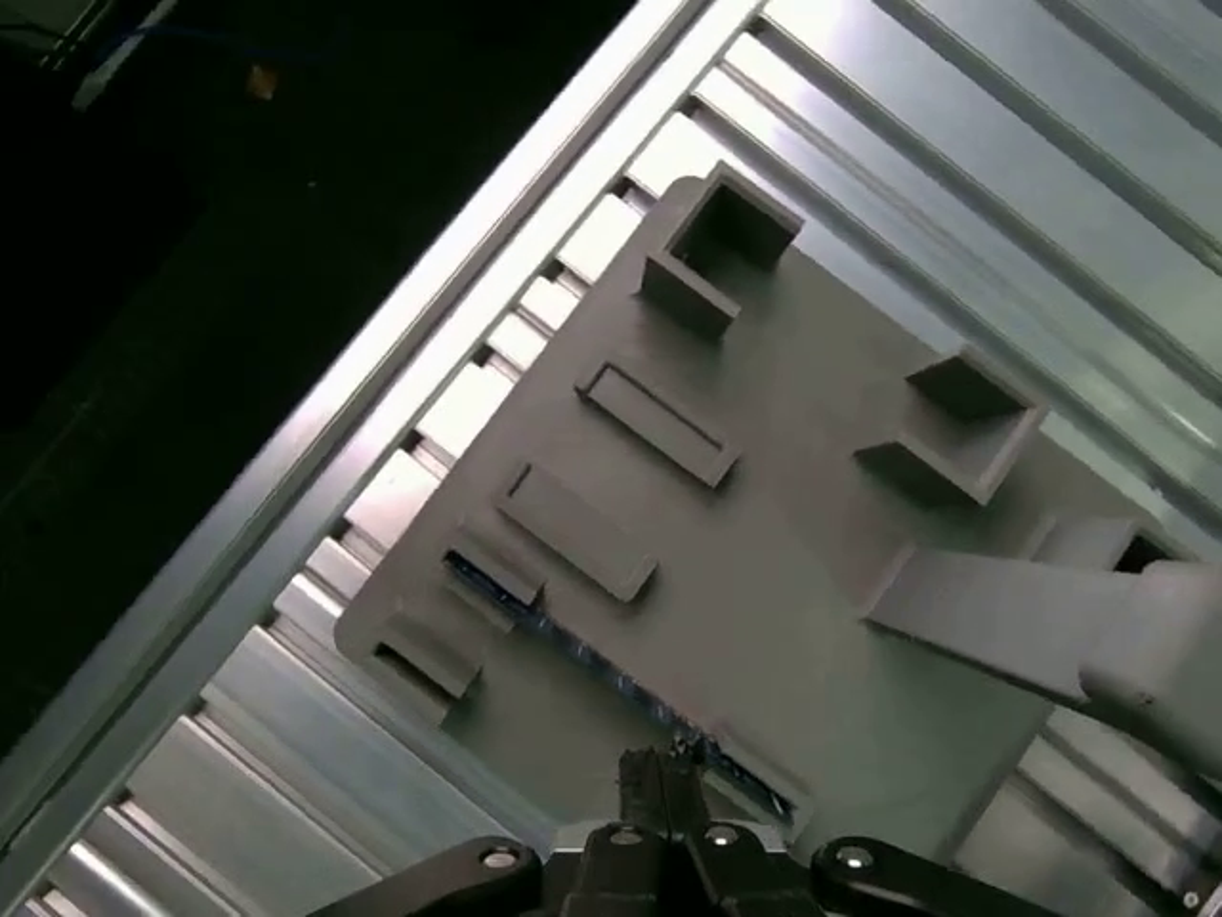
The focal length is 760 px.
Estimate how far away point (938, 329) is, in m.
0.272
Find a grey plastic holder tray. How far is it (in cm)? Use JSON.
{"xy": [676, 495], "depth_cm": 26.0}
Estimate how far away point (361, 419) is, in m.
0.268
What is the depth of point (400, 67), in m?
1.074
